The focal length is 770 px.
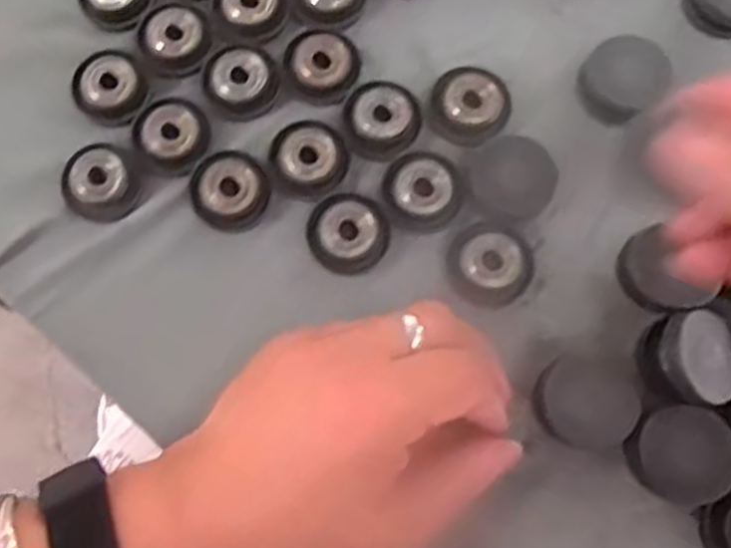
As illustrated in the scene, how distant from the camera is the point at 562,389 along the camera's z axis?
0.983 ft

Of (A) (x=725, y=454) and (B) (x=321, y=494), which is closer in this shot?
(B) (x=321, y=494)

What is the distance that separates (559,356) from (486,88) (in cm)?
10.7

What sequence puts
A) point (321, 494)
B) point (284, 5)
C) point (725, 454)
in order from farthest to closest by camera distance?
1. point (284, 5)
2. point (725, 454)
3. point (321, 494)

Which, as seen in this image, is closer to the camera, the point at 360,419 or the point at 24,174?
the point at 360,419

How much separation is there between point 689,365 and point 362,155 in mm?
139

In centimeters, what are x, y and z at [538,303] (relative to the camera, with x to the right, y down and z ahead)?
(6.4, 1.0, 30.5)

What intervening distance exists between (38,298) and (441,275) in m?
0.158

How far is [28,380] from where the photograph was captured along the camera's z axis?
0.941m

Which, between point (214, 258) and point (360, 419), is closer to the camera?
point (360, 419)

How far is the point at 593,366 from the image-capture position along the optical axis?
0.304 m

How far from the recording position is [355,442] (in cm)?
23.6

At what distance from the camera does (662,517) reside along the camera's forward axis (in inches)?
11.52

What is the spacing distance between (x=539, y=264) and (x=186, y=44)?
0.166 meters

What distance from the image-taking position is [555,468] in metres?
0.293

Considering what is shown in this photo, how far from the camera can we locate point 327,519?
23.5 cm

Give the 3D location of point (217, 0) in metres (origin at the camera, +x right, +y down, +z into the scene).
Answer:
(-0.063, -0.116, 0.315)

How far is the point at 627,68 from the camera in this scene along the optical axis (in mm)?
317

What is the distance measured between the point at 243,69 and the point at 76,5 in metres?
0.080

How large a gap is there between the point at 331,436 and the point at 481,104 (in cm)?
15.1

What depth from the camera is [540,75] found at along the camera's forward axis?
32.6cm

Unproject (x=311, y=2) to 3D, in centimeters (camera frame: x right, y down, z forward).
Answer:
(-2.3, -11.5, 31.8)

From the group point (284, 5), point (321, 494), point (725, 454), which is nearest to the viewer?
point (321, 494)
